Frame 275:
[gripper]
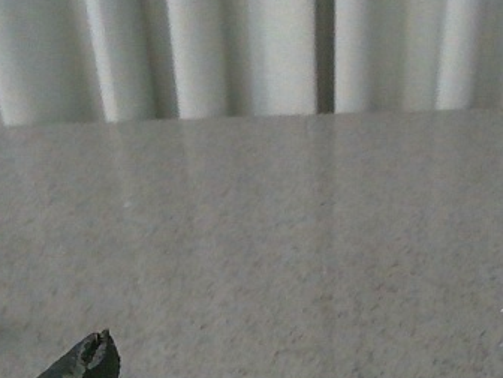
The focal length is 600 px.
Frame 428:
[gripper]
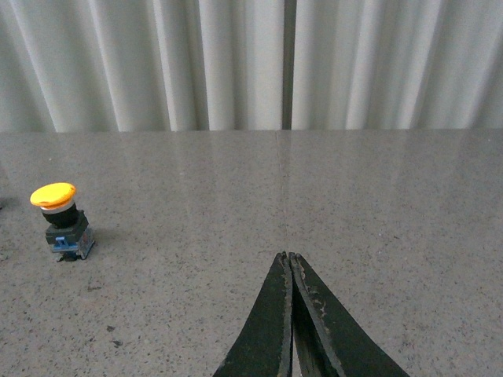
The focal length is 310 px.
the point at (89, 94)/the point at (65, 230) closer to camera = point at (65, 230)
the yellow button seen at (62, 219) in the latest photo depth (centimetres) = 31
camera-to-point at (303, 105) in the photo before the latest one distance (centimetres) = 67
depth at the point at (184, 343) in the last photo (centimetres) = 25
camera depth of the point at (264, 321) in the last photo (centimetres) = 7
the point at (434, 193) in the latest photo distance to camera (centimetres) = 43
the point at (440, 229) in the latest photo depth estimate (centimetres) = 37
